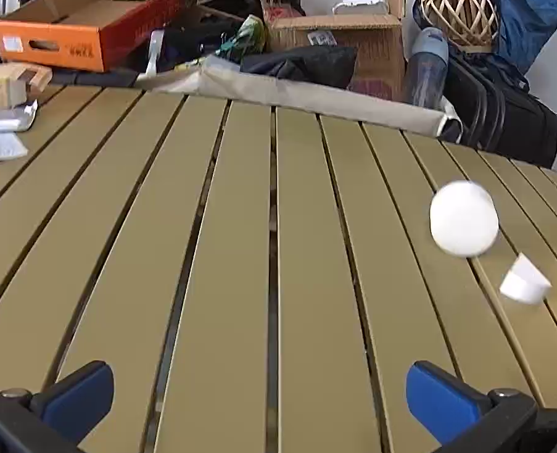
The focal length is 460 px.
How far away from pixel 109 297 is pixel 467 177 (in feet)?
1.468

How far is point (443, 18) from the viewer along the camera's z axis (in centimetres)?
93.5

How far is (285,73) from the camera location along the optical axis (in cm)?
62.8

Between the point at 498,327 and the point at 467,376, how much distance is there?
69mm

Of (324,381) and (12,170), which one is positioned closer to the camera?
(324,381)

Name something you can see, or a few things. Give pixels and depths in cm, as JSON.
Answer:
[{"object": "slatted tan table", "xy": [116, 271], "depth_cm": 30.0}, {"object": "disc", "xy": [463, 218], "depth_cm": 37.2}]

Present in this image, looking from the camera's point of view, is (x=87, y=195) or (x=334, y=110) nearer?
(x=87, y=195)

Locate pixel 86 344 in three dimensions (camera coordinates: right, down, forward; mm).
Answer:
(-111, 68, 244)

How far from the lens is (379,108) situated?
64.6 cm

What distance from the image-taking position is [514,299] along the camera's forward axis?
349 mm

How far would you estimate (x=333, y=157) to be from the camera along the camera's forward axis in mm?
512

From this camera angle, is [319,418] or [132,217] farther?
[132,217]

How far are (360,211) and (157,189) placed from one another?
18.4 cm

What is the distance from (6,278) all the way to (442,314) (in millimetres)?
312

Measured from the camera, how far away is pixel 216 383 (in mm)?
240

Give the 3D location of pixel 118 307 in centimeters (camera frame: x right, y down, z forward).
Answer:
(-10.0, 5.0, 27.5)

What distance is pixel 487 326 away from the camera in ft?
1.040

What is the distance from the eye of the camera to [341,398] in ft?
0.800
